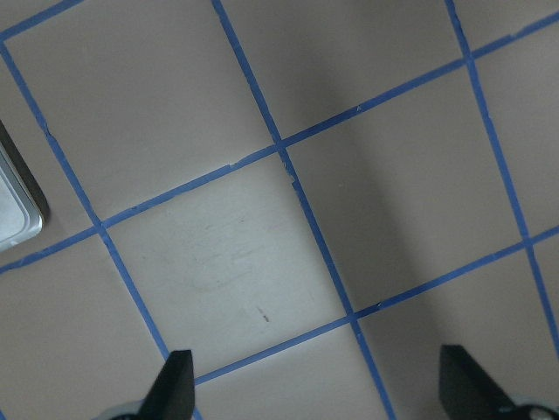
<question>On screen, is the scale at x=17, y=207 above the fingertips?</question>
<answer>Yes.</answer>
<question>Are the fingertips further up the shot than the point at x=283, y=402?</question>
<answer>Yes.</answer>
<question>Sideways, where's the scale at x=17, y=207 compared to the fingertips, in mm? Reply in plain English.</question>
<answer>The lateral shift required before the jaws line up with the scale at x=17, y=207 is 311 millimetres left.</answer>
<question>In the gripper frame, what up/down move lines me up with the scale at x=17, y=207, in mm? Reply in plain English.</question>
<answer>For the arm to point straight at the scale at x=17, y=207, its up/down shift in the gripper frame is 28 millimetres up.</answer>
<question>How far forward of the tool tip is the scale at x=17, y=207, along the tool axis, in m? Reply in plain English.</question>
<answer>The along-axis distance from the fingertips to the scale at x=17, y=207 works out to 0.295 metres.</answer>
